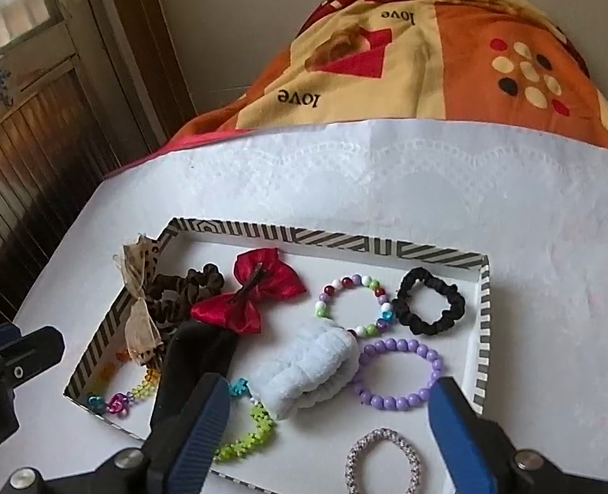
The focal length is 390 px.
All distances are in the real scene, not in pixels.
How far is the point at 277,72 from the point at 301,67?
0.079m

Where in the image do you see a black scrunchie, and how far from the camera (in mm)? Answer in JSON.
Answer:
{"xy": [431, 303], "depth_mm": 320}

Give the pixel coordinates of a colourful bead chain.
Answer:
[242,435]

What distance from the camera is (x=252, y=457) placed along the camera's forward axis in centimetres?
25.3

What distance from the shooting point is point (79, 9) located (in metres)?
0.523

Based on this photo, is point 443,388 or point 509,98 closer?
point 443,388

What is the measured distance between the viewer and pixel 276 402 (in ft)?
0.816

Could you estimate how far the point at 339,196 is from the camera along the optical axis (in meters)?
0.395

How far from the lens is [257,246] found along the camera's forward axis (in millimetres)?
400

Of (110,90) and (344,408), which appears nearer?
(344,408)

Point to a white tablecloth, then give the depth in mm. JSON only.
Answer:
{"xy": [564, 293], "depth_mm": 300}

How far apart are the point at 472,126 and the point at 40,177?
2.134 feet

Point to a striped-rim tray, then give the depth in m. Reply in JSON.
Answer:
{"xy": [318, 238], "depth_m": 0.364}

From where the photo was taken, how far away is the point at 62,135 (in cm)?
56.8

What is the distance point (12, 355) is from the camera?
127 mm

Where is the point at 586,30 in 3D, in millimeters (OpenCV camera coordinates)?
(479, -397, 461)

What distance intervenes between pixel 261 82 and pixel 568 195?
471mm

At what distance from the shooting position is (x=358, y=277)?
348 mm

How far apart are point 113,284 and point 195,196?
0.143 meters

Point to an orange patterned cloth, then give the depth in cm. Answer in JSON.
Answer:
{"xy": [469, 60], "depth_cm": 45.4}

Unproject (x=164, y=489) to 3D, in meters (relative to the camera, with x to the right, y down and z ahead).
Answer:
(-0.031, 0.050, 0.066)

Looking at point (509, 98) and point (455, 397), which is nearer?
point (455, 397)

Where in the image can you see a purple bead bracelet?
(400, 372)
